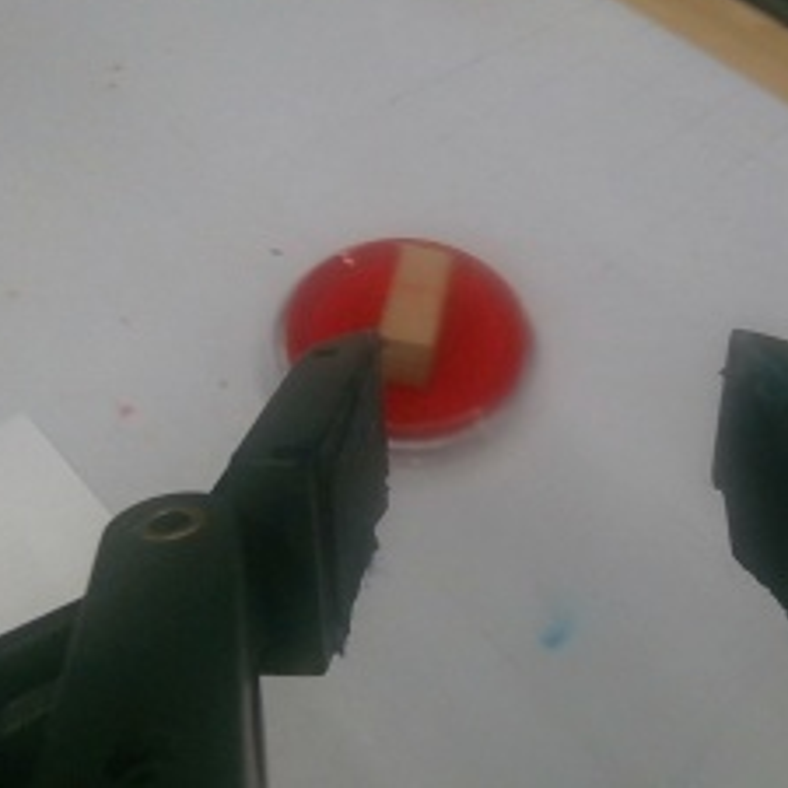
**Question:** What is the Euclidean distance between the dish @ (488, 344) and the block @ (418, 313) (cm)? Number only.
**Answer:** 3.2

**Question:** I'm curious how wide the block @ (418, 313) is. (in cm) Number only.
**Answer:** 1.7

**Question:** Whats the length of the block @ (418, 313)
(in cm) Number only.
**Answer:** 4.3

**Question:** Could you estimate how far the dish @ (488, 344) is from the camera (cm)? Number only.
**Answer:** 23.9

